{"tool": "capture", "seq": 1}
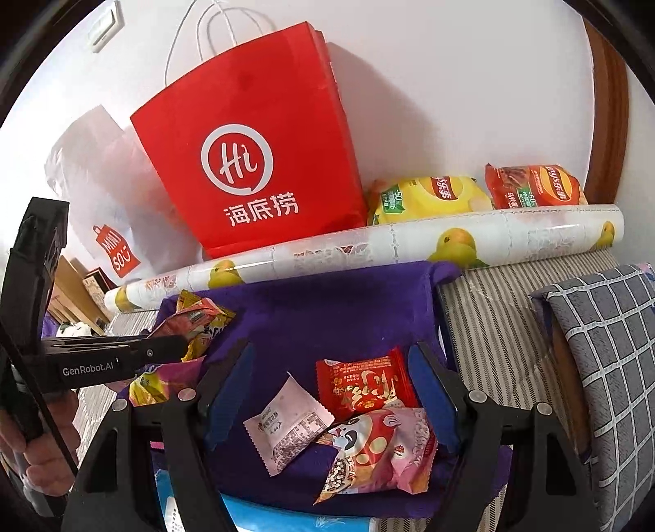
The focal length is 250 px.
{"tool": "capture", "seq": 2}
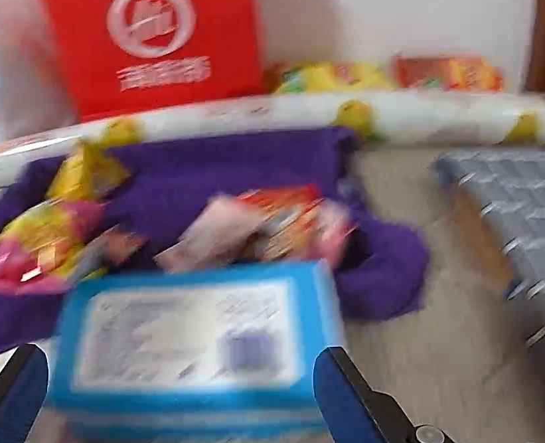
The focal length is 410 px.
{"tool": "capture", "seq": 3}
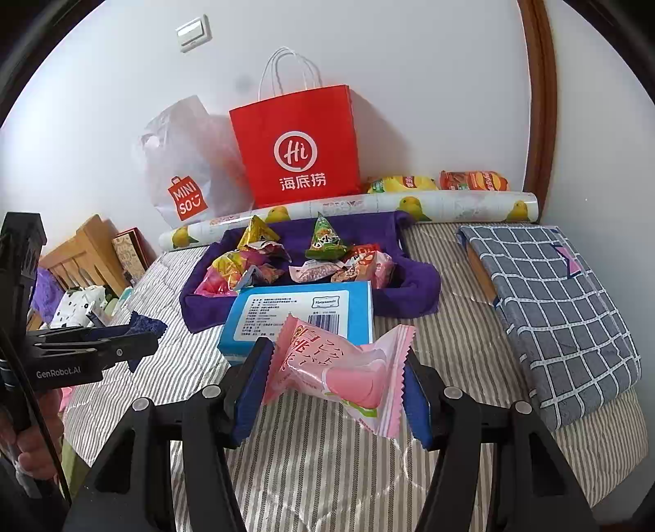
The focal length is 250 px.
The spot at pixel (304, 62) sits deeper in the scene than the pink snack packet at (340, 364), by 27 centimeters.
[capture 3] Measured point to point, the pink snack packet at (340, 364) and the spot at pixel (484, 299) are 27 centimeters apart.
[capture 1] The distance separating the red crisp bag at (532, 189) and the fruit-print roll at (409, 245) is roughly 23 centimeters.
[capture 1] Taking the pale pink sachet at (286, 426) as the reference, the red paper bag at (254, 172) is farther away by 8 centimeters.
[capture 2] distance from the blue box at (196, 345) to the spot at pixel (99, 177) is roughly 24 centimeters
